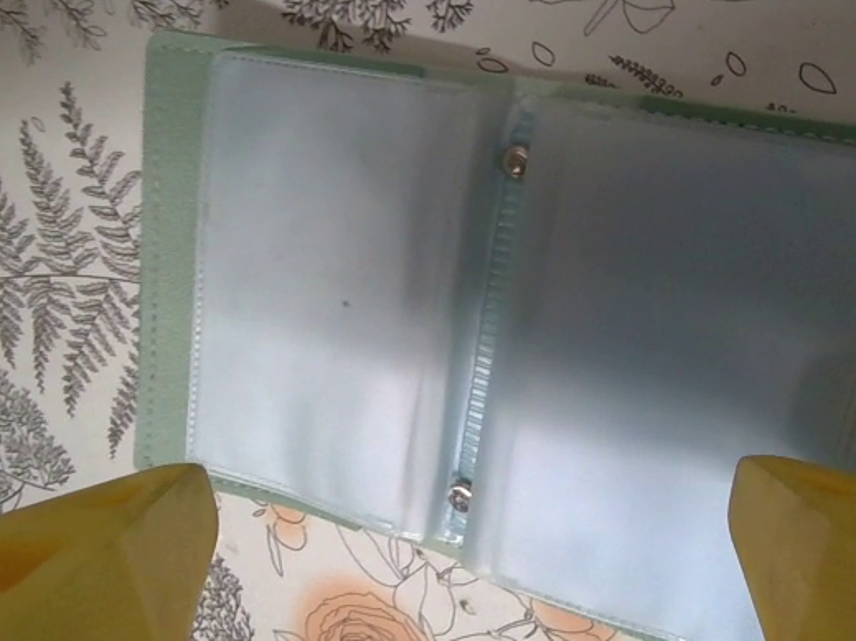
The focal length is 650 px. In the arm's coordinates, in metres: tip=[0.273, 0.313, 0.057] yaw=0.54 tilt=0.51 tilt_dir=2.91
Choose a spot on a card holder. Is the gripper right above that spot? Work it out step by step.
Card holder: pixel (505, 318)
Where the gripper would land: (534, 416)
Gap right in the picture ≈ -0.005 m
Gap up in the picture ≈ 0.018 m
Picture right, in the arm's axes = (cos(yaw), sin(yaw)) = (cos(0.54), sin(0.54)) = (0.858, 0.514)
Picture up, in the arm's axes = (-sin(yaw), cos(yaw)) = (-0.514, 0.858)
Move = gap right × picture right + gap up × picture up = -0.005 × (0.858, 0.514) + 0.018 × (-0.514, 0.858) = (-0.014, 0.013) m
New position = tip + move = (0.273, 0.313) + (-0.014, 0.013) = (0.259, 0.326) m
Length of the move = √((-0.014)² + 0.013²) = 0.019 m
Lined up (within 0.02 m)? 0.019 < 0.02, so yes
